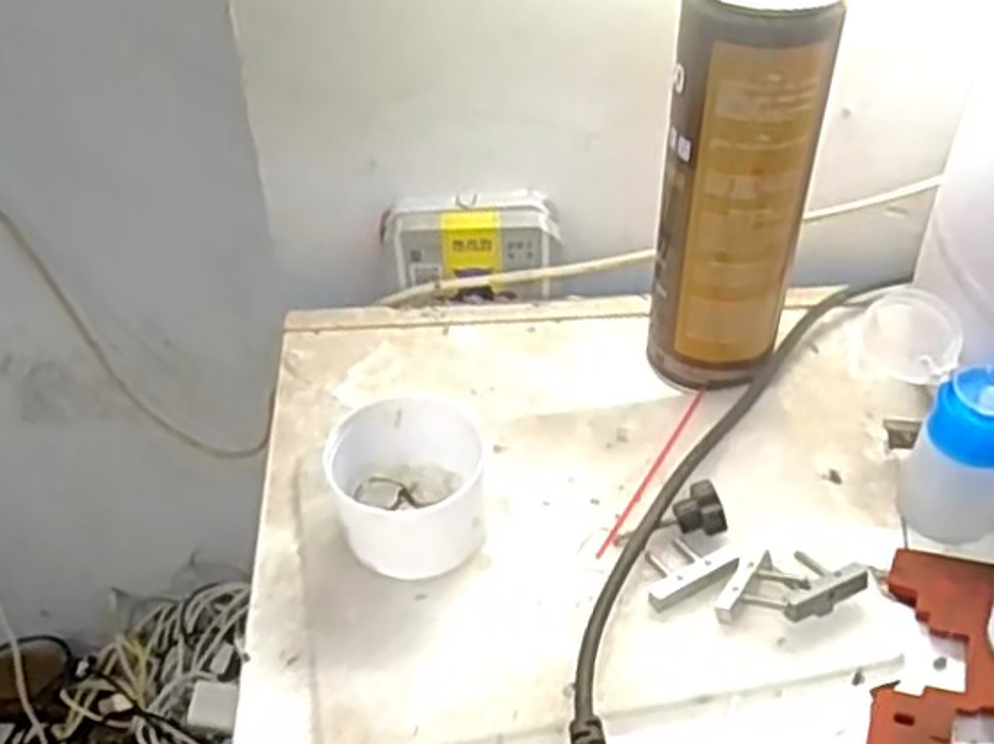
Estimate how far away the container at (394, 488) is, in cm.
46.4
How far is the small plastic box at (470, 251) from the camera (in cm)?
58.2
